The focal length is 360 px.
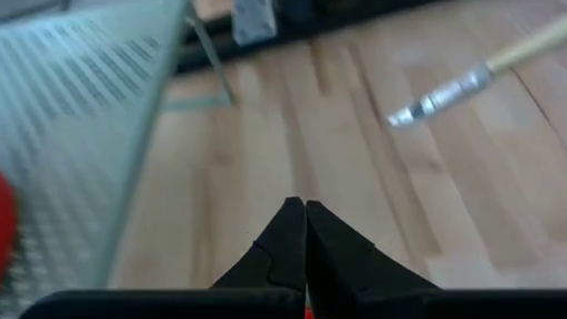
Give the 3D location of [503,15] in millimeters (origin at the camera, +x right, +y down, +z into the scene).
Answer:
(233, -153, 384)

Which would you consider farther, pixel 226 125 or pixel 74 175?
pixel 226 125

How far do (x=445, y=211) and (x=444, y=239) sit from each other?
0.076ft

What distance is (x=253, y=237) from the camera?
315 mm

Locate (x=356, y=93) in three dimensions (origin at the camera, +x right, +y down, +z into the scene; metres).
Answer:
(0.075, -0.068, 0.373)

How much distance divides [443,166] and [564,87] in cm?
13.4

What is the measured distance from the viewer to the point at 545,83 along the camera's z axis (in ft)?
1.086

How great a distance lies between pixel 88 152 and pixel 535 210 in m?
0.318

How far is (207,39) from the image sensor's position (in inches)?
13.33

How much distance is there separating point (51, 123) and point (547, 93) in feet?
1.325

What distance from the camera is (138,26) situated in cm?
28.4

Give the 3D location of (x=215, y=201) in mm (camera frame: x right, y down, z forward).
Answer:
(-64, 40, 341)

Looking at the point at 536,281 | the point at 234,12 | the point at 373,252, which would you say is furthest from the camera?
the point at 234,12

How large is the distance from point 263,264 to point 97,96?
0.751ft

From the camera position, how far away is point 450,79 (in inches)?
14.02

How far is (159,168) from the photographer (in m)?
0.377

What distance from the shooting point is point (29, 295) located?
7.00 inches

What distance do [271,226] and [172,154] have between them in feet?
1.053

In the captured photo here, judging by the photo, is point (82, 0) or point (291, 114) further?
point (82, 0)

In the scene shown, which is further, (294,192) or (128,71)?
(294,192)

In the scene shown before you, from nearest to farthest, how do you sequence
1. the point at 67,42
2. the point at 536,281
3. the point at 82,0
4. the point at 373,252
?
1. the point at 373,252
2. the point at 536,281
3. the point at 67,42
4. the point at 82,0

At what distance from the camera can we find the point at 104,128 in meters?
0.229

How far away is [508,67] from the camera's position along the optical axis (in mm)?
347
